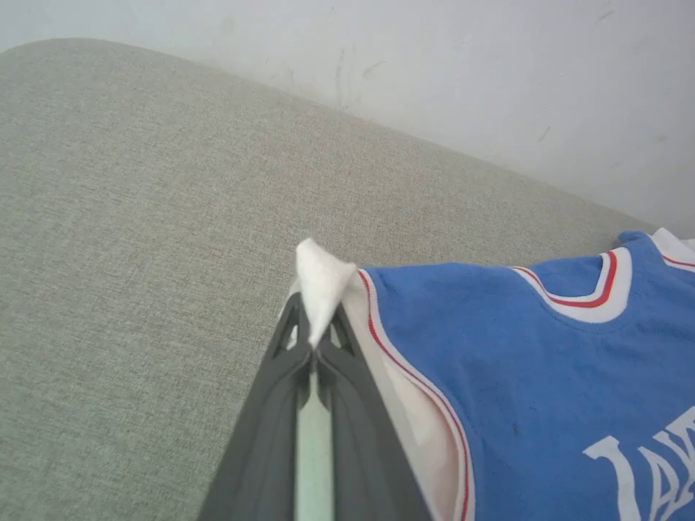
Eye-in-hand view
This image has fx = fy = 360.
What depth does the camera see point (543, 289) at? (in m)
Depth: 0.219 m.
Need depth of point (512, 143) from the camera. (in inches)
Looks like 18.5 in.
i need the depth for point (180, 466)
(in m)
Depth: 0.132 m.
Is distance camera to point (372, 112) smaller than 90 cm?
yes
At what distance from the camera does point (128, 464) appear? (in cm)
12.8 cm, roughly.
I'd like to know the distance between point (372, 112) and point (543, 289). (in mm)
About 336 mm apart.
